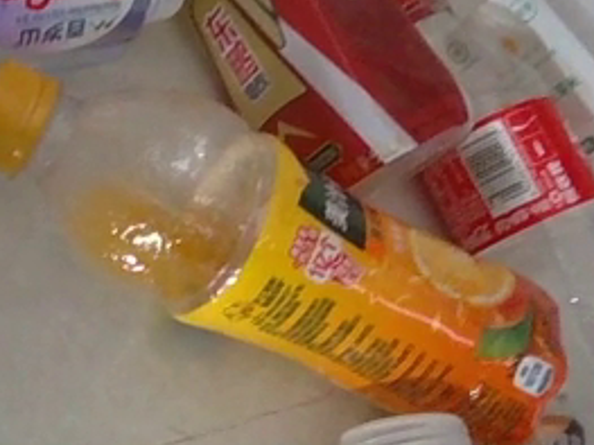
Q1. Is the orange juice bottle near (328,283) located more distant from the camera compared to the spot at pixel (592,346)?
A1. no

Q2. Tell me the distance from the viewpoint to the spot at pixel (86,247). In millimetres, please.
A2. 250

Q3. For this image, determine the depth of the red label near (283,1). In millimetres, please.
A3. 302

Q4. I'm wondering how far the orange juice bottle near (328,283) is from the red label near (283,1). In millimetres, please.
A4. 102

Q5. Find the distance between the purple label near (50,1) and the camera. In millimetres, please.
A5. 249

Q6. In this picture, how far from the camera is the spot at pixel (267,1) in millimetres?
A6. 303

